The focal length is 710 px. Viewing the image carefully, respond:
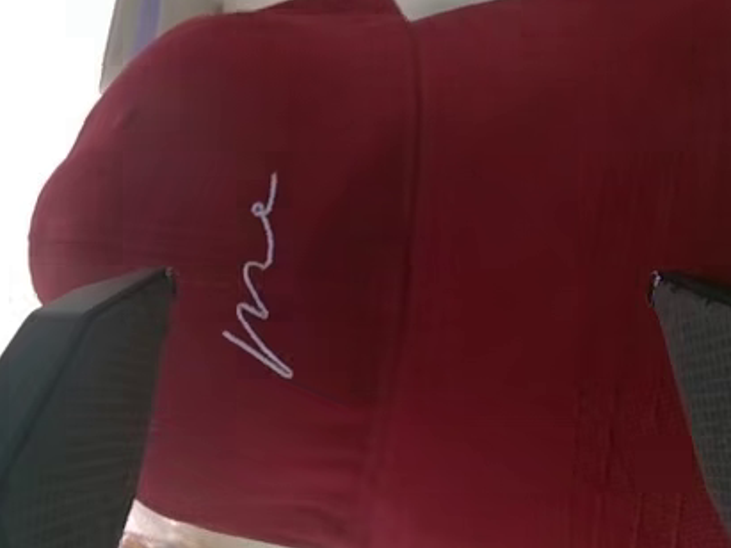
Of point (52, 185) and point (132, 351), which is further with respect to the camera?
point (52, 185)

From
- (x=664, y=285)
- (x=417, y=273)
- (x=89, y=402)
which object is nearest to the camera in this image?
(x=89, y=402)

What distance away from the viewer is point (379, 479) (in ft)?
0.49

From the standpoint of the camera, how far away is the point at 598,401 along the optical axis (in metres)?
0.11

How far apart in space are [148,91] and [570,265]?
9.9cm

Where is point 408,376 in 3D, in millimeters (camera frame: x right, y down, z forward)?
(8, 20, 139)

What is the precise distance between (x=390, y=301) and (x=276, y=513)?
6.5cm

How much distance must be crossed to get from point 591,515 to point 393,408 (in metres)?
0.04

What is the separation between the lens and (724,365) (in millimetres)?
84

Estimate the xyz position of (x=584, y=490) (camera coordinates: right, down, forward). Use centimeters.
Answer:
(3.5, 3.5, 11.5)

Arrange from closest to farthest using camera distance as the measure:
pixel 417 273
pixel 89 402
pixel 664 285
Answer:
pixel 89 402, pixel 664 285, pixel 417 273

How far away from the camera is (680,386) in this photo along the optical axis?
0.313 ft

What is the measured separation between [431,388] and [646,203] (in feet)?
0.17

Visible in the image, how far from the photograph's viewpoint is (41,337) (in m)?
0.07

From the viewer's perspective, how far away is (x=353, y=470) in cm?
15.3

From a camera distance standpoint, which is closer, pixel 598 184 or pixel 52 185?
pixel 598 184

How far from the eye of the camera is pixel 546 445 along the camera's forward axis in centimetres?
11.9

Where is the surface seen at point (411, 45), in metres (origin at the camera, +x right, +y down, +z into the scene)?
(0.011, -0.053, 0.161)

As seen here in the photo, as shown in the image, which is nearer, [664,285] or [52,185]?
[664,285]

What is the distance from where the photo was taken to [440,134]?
139mm

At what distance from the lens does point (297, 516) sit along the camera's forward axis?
16.9 centimetres

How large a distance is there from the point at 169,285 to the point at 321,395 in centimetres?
5.4

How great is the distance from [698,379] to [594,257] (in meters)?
0.03
